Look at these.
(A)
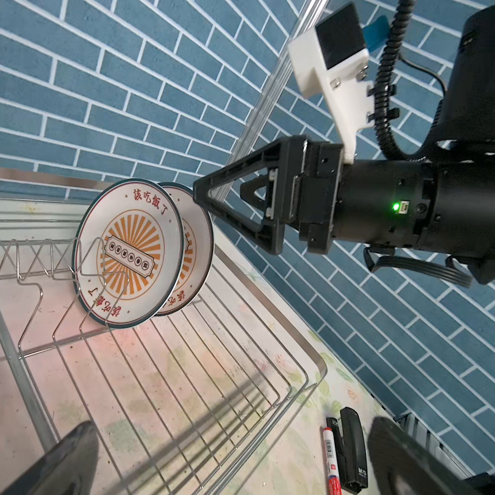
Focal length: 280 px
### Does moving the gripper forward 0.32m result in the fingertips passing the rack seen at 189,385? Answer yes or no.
yes

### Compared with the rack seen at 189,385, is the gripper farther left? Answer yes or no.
no

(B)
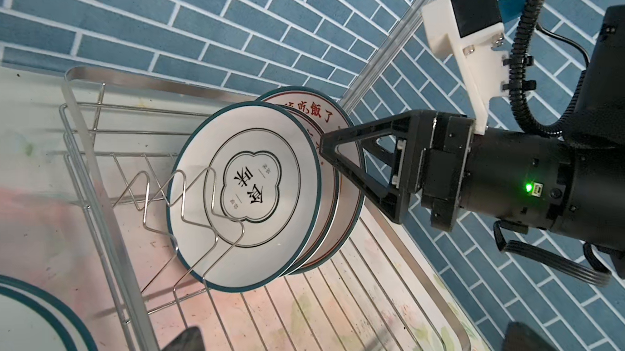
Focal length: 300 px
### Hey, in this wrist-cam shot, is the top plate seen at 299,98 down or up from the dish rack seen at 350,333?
up

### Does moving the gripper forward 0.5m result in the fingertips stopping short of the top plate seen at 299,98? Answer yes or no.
no

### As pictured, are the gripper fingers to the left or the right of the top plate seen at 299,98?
right

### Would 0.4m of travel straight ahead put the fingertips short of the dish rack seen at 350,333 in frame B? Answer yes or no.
no

